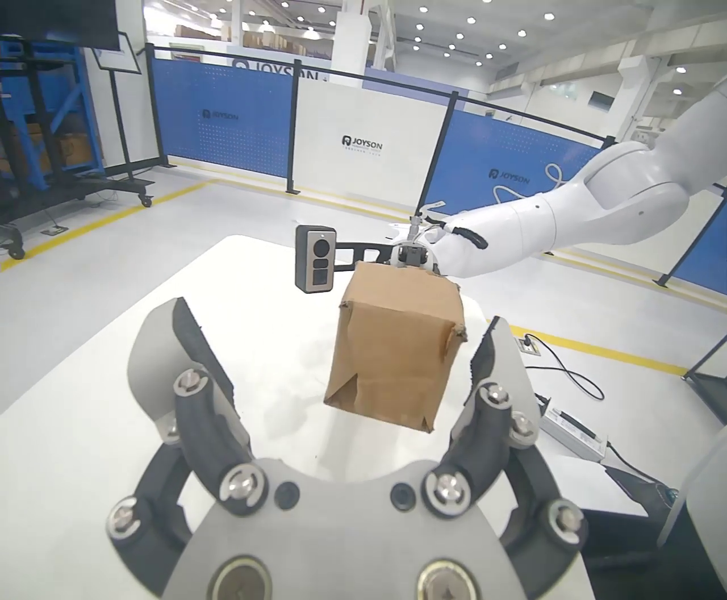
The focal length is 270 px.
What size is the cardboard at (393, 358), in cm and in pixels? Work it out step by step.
Actual size ≈ 10.7 cm
Edges: (378, 419), (416, 267)
Apparent size = √((416 − 378)² + (419 − 267)²) = 157 px
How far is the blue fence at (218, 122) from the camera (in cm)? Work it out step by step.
Actual size ≈ 89.9 cm
Edges: (213, 162), (227, 67)
Apparent size = √((227 − 213)² + (162 − 67)²) = 96 px
Distance = focal length × actual size / apparent size = 270 × 89.9 / 96 = 252.8 cm
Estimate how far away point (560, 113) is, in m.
4.01
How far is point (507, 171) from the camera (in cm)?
251.5
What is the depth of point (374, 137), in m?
2.55
